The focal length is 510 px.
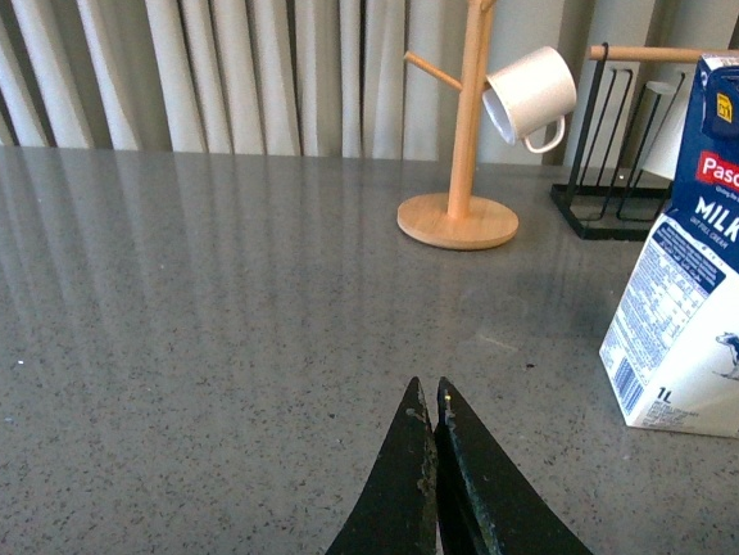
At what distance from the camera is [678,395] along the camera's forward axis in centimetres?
26.8

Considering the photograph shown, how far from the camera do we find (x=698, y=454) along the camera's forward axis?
280mm

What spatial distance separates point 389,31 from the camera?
0.644m

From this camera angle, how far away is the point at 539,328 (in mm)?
385

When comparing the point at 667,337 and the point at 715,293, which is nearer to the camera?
the point at 715,293

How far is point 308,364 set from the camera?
339 mm

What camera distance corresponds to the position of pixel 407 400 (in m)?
0.088

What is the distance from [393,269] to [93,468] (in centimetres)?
27.6

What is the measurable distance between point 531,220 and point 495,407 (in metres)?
0.315

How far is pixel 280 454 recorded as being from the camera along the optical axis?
27.2 centimetres

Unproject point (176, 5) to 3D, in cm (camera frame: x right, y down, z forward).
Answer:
(-25.0, -35.1, 66.0)

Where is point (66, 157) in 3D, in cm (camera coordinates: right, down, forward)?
(-42.7, -16.9, 71.8)

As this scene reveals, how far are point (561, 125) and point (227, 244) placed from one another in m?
0.342

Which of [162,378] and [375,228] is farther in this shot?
[375,228]

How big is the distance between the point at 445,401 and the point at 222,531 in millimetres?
189

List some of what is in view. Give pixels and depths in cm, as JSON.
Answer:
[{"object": "wooden mug tree", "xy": [459, 207], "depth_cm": 52.6}]

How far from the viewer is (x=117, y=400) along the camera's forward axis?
30.5 centimetres

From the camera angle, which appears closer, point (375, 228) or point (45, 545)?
point (45, 545)
